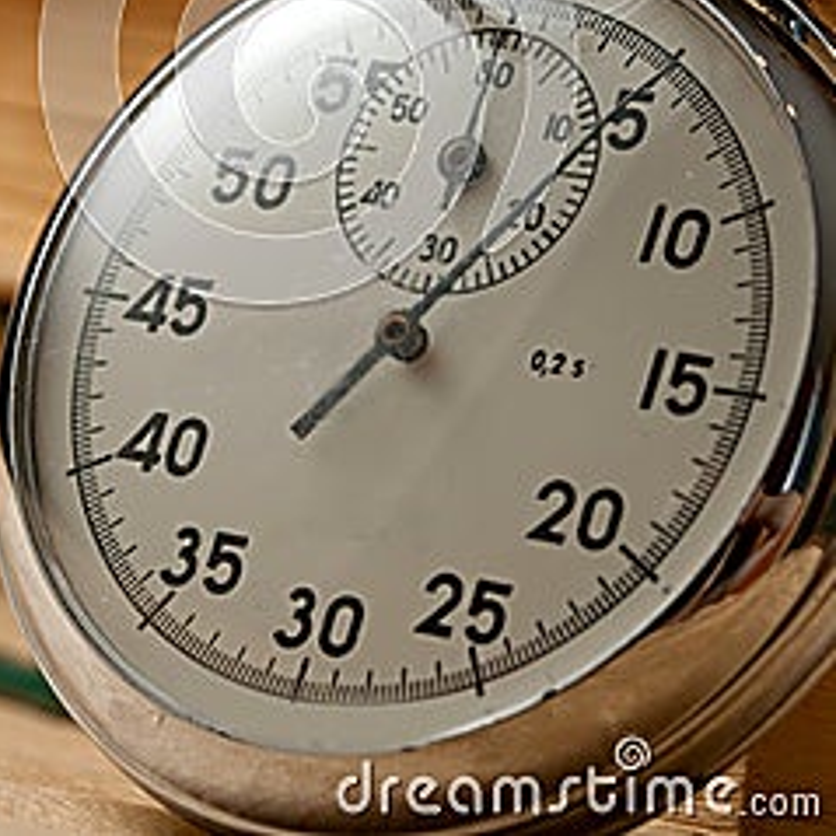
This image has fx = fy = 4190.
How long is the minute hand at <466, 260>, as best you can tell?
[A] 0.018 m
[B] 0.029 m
B
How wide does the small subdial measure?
0.016 m.
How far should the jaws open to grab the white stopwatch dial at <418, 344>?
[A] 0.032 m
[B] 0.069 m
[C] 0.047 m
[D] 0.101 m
C
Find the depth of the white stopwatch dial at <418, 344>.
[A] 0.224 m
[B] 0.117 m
A
